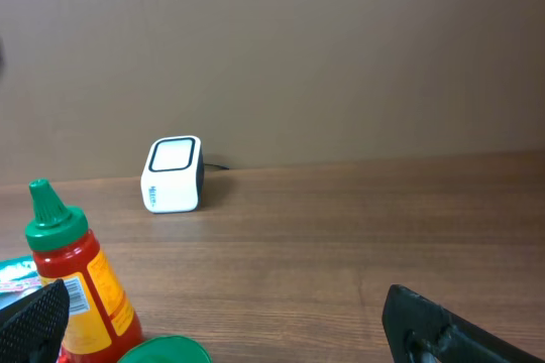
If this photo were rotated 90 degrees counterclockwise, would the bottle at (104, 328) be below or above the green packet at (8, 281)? Above.
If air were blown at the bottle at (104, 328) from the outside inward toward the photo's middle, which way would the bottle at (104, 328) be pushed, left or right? Right.
